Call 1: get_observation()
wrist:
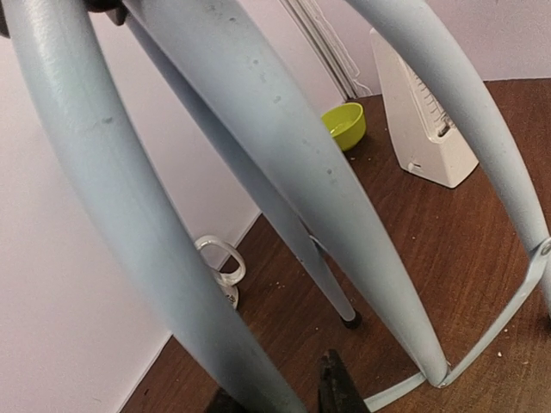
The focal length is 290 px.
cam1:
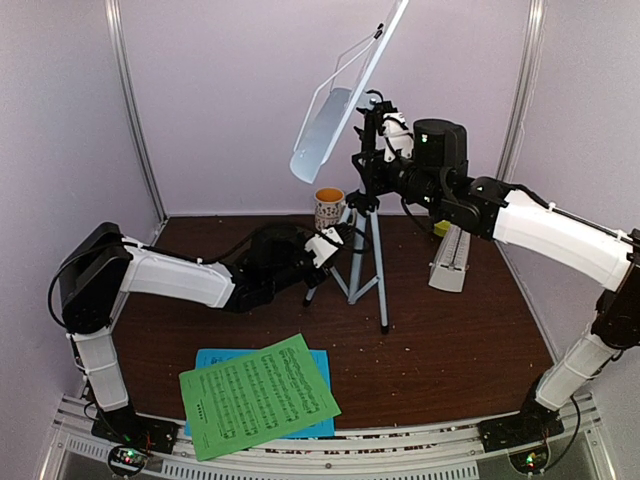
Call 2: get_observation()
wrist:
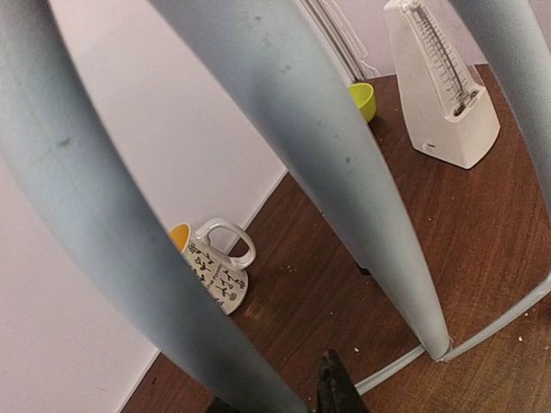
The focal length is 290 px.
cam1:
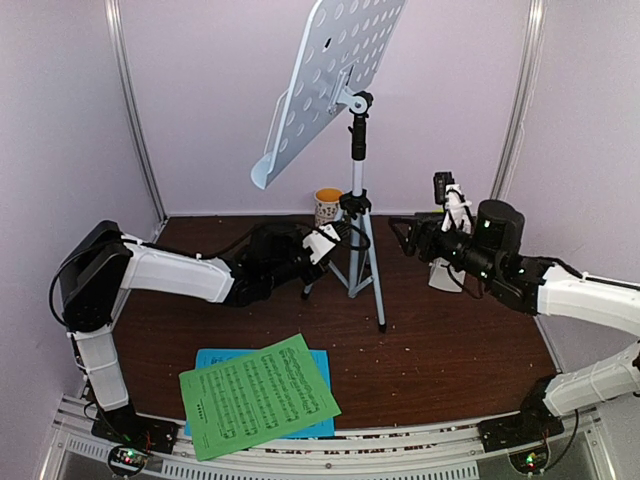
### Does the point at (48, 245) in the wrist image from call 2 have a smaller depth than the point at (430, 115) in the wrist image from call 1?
Nope

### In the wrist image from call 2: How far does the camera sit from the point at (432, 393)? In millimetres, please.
185

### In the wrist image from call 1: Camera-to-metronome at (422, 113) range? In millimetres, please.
282

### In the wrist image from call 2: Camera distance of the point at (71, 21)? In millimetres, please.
295

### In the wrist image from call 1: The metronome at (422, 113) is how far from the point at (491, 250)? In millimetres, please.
164

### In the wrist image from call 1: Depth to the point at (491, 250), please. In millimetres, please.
238

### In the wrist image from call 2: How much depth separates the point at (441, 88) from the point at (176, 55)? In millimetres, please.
152

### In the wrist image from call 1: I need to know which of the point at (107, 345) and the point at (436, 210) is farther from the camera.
point at (107, 345)

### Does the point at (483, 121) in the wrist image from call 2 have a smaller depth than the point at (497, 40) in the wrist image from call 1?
Yep

